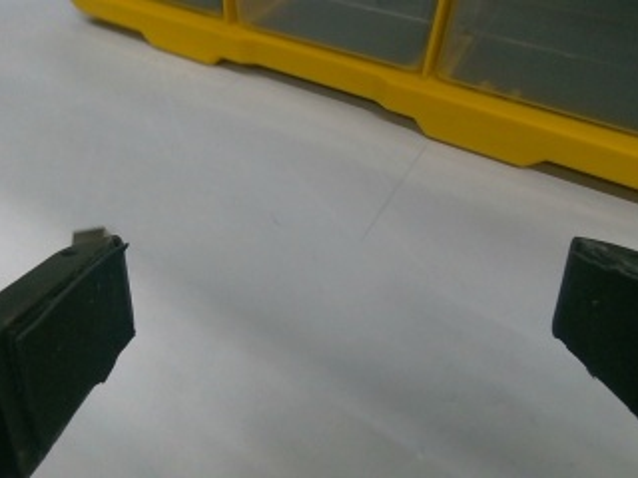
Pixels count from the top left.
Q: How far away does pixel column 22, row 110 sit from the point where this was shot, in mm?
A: 228 mm, roughly.
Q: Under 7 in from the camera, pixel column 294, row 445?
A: Yes.
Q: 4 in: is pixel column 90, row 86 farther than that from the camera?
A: Yes.
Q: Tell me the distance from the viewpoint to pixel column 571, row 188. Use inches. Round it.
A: Depth: 8 in.
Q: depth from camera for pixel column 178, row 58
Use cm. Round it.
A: Roughly 27 cm.
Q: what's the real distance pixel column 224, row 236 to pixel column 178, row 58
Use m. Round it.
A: Roughly 0.16 m in a straight line.
